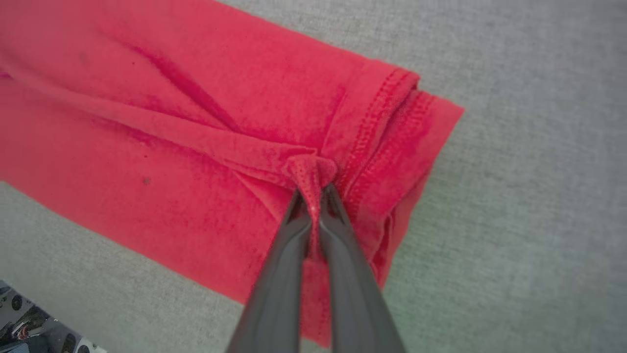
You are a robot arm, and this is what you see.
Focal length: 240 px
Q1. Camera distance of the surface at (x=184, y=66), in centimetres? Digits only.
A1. 12.2

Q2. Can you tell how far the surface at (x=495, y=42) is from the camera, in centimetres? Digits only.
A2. 10.7

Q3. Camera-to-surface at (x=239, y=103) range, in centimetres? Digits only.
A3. 11.6

